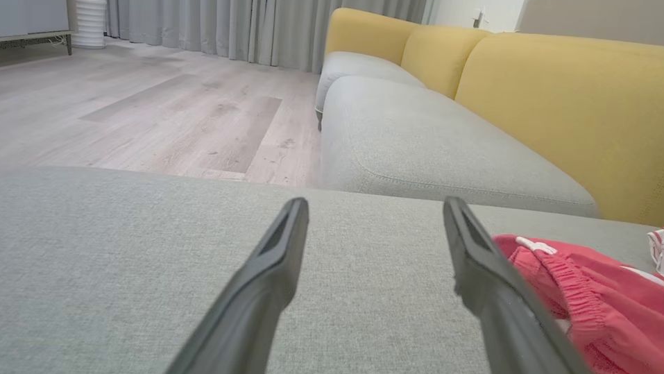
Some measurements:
distance camera the surface at <651, 37>
Use centimeters.
=> Roughly 90.5 centimeters from the viewpoint.
From where this photo was taken, how far away is the shorts at <623, 318> in centimeters?
=> 18.0 centimeters, roughly.
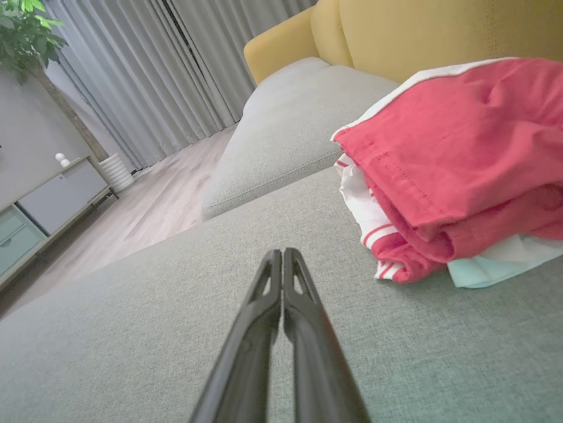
distance camera the leafy green potted plant at <16, 30>
Use centimeters.
=> Roughly 241.5 centimeters from the viewpoint.
From where this photo was taken, how far away is the surface at <402, 400> in centimeters?
=> 13.3 centimeters, roughly.
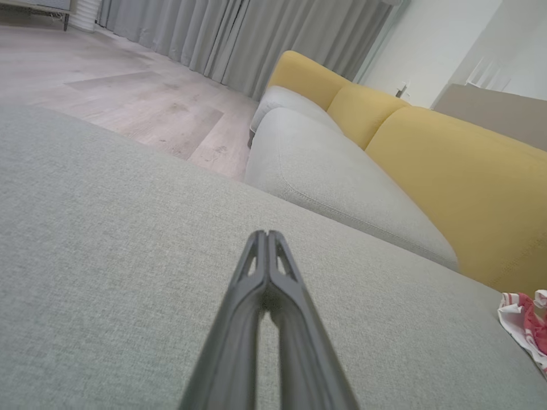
distance camera the mustard-yellow upholstered backrest at <498, 194>
Use centimeters.
=> Roughly 76.8 centimeters from the viewpoint.
From where this photo was taken, how far away is the surface at <5, 127> in centimeters?
=> 27.7 centimeters, roughly.
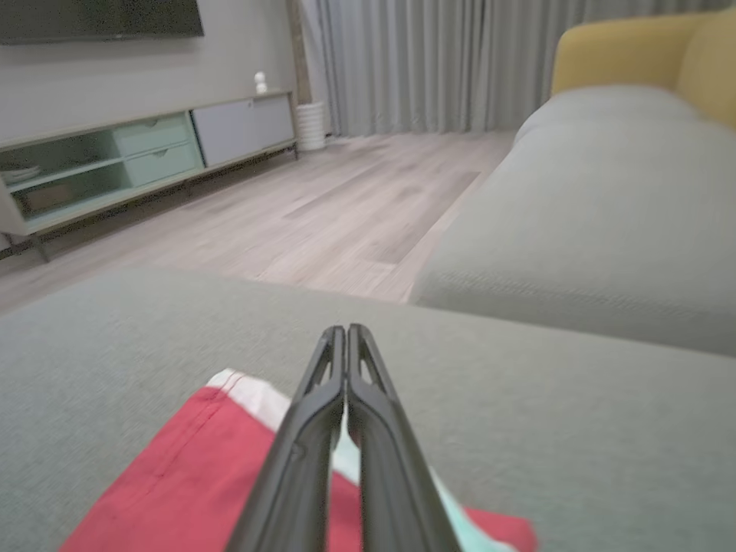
distance camera the surface at <687, 300>
Use centimeters.
=> Roughly 37.7 centimeters from the viewpoint.
From where this photo was taken, how far away is the TV cabinet at <157, 152> in centimeters?
=> 195.2 centimeters, roughly.
